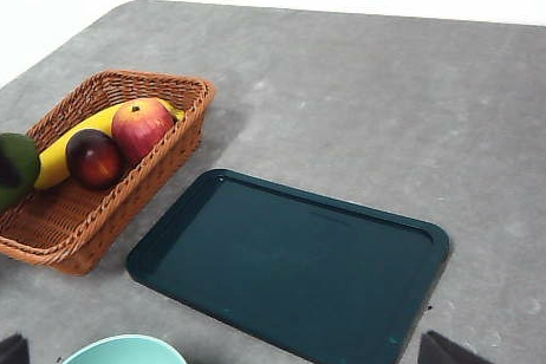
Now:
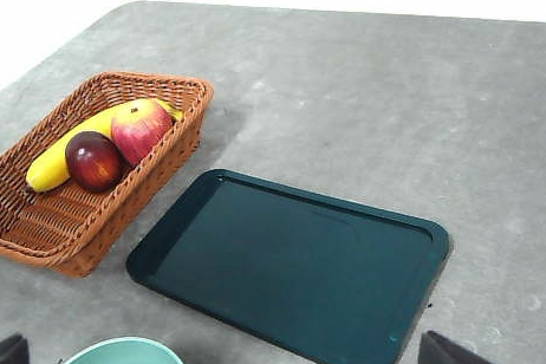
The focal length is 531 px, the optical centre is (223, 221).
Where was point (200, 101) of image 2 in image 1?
[201, 100]
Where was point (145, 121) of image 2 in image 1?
[147, 120]
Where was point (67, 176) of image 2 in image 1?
[68, 174]
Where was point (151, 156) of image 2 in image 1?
[152, 155]
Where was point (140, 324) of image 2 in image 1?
[139, 323]
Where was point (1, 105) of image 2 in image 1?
[2, 102]
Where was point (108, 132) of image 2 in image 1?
[109, 131]
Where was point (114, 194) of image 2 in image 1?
[114, 193]
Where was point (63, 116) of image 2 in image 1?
[64, 114]
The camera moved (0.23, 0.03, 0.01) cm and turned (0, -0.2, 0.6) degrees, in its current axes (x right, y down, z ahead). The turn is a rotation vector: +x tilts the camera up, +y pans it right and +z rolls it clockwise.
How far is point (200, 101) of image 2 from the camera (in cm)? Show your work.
Same point in image 1: (201, 100)
Lens distortion: small
Corrected for the turn = (201, 100) rotated by (0, 0.2, -0.6) degrees = (202, 100)
Parallax in x = 202 - 200 = 2 px, too small to triangulate
Estimated depth ≈ 58.8 cm
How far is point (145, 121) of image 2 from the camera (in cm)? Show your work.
Same point in image 1: (147, 120)
Lens distortion: small
Corrected for the turn = (147, 120) rotated by (0, 0.2, -0.6) degrees = (148, 121)
Parallax in x = 148 - 145 = 3 px, too small to triangulate
Estimated depth ≈ 57.2 cm
